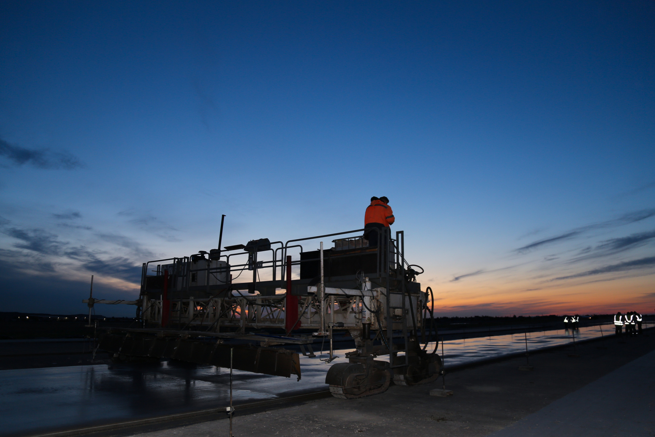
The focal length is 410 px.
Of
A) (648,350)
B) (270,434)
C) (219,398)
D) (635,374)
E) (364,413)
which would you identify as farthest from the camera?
(648,350)

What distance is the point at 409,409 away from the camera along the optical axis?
859 cm

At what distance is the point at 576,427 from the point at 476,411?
6.11 ft

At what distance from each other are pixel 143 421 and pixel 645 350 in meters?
24.8

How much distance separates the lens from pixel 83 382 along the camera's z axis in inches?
476

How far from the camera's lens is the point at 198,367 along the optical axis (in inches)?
629

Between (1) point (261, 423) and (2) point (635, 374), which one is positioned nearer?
(1) point (261, 423)

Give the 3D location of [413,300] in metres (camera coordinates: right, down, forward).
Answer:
(2.48, 2.36, 11.75)

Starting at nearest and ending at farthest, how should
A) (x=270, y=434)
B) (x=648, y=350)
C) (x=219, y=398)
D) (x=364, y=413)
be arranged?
(x=270, y=434), (x=364, y=413), (x=219, y=398), (x=648, y=350)

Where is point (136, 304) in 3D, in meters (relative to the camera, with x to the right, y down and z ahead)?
(-7.83, 3.55, 16.70)

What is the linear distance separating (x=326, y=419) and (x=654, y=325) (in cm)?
7433

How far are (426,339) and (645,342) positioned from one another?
79.6 feet

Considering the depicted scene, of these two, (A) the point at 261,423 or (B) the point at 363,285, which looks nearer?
(A) the point at 261,423

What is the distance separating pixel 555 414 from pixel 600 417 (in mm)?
774

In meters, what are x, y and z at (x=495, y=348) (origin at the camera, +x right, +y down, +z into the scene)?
(10.24, 7.91, 24.72)

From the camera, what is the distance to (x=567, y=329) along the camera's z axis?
47812 mm

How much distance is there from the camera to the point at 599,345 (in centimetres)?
2570

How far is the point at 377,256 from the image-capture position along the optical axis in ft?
33.8

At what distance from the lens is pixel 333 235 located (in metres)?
11.5

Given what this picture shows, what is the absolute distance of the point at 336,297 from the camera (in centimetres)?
1073

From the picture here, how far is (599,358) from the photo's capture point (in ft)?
60.1

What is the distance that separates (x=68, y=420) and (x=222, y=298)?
5216mm
